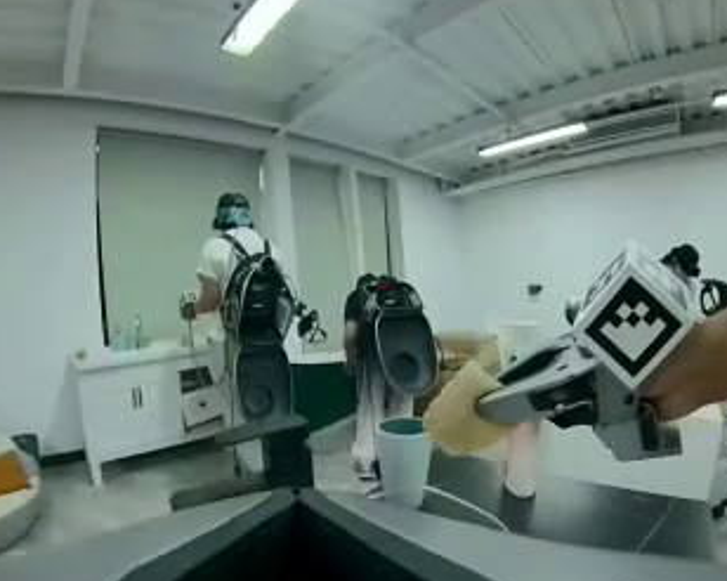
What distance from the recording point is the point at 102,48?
1.870 m

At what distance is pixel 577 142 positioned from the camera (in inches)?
156.78

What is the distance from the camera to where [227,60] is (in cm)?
242.1

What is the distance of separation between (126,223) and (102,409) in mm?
1439

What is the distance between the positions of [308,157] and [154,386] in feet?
9.039

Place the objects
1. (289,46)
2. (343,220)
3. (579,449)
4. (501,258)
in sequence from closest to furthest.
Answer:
(579,449), (289,46), (343,220), (501,258)

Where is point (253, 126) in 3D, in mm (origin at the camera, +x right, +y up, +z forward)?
(-1012, 1615, 3169)

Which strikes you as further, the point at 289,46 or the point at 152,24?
the point at 289,46

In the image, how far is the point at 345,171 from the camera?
403.6 cm

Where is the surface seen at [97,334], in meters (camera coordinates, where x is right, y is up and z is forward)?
(-1.861, -0.296, 2.047)

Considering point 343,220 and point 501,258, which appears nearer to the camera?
point 343,220

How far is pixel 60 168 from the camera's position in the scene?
6.168ft

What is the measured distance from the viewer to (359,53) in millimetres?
2541

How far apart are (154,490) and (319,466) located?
3.240 ft

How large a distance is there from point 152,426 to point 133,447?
0.185 metres

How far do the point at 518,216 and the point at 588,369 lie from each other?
205.07 inches

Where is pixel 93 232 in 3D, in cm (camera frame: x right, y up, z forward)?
(-190.7, 45.2, 206.7)

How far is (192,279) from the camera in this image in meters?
2.732

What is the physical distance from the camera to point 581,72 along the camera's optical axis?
2.795 meters

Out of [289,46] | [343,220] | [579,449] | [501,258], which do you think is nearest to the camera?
[579,449]

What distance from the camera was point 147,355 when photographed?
191.2 cm

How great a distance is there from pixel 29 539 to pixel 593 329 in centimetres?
215.6
